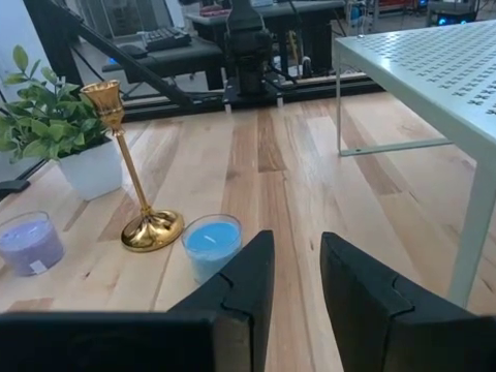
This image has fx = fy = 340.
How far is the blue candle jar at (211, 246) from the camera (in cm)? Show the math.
Real span ≈ 4.5 cm
Endpoints: (188, 255), (241, 237)
Span in the image = √((241 - 188)² + (255 - 237)²) = 56 px
Depth = focal length × real span / span in the image = 340 × 4.5 / 56 = 27.3 cm
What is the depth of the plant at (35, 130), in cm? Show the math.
Real span ≈ 10.2 cm
Endpoints: (14, 162), (68, 83)
Span in the image = √((68 - 14)² + (162 - 83)²) = 96 px
Depth = focal length × real span / span in the image = 340 × 10.2 / 96 = 36.1 cm
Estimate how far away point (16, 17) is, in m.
3.09
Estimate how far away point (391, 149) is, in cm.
47.3
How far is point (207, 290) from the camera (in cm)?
6.7
